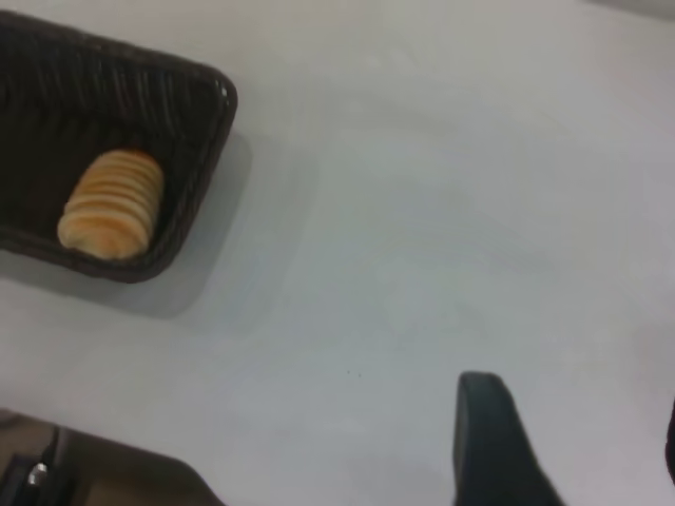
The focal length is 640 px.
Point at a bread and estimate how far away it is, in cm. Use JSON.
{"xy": [111, 202], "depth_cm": 48.5}
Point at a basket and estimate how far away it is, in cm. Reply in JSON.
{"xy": [138, 106], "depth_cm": 59.2}
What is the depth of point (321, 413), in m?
0.529
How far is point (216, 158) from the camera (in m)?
0.518
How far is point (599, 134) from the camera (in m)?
0.644
